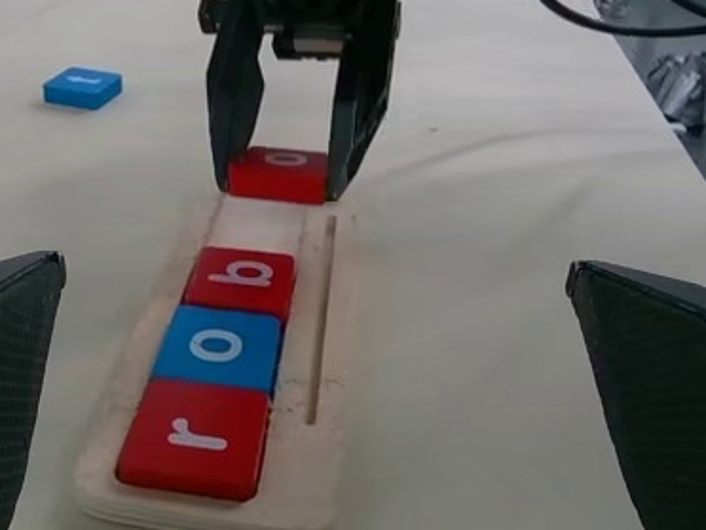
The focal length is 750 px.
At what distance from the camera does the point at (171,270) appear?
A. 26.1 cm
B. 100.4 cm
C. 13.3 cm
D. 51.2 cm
A.

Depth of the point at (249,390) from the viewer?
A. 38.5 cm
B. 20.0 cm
B.

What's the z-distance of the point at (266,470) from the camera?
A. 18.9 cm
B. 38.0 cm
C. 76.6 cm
A.

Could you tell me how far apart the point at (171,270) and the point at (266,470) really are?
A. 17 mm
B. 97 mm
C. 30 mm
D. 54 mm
B.

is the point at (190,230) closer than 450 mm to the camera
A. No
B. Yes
B.

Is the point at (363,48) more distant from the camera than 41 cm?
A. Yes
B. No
B.

